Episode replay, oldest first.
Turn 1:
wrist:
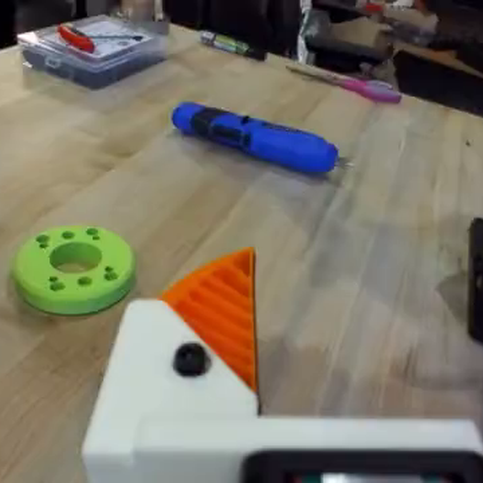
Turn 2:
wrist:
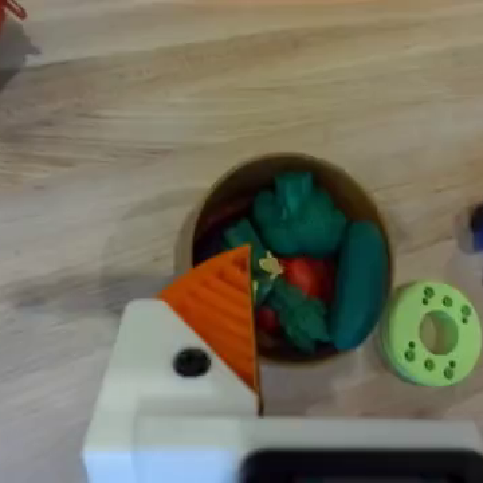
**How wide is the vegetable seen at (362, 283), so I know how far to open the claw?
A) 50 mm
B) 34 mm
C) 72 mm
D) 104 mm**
B)

